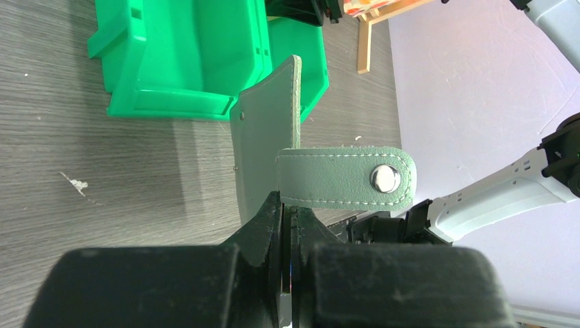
**Question:** Is the metal snap at pixel (386, 179) out past 5 centimetres from the camera?
**Answer:** Yes

**Question:** How far is the green bin at pixel (178, 61) from me, looking through this camera, in cm? Just the number.
**Answer:** 29.5

**Question:** Say how far the metal snap at pixel (386, 179) is from pixel (59, 197). Report lengths in cm. Just the number.
**Answer:** 22.9

**Question:** What is the Euclidean distance between the green bin at pixel (178, 61) and pixel (198, 176), in cm? Just the number.
**Answer:** 11.7

